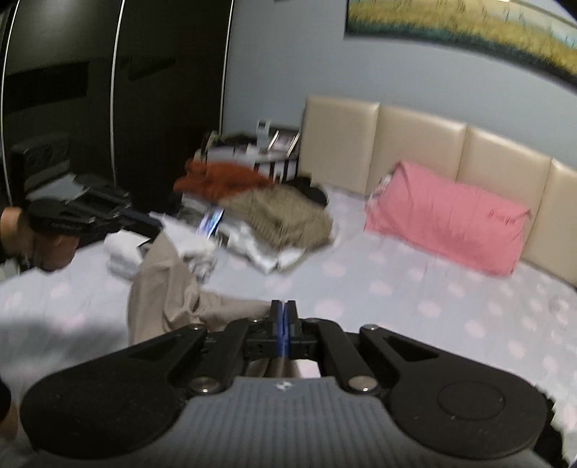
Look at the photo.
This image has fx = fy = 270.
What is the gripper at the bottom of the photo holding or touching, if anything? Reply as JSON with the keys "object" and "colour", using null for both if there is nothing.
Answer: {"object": "piece of fabric", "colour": "taupe"}
For this image, determine the depth of the dark wardrobe at column 108, row 90. (in cm)
Answer: Around 116.4 centimeters.
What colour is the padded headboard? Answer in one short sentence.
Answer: The headboard is cream.
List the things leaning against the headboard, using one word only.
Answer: Pillow
